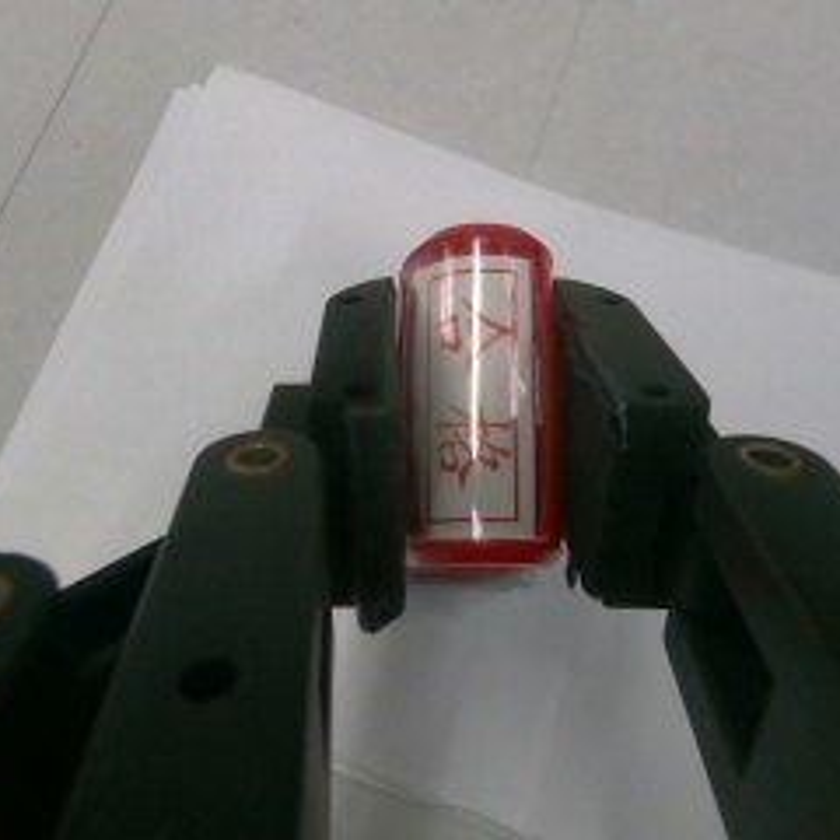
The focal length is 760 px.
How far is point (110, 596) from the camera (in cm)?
7.4
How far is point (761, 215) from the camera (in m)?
0.15
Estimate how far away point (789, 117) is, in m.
0.15
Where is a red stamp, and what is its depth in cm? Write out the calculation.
Location: (477, 411)
Edges: (472, 225), (485, 567)
Size in the image = √((485 - 472)² + (567 - 225)²) = 342 px
Physical size ≈ 4.7 cm
Distance from the camera = focal length × physical size / size in the image = 760 × 4.7 / 342 = 10.4 cm
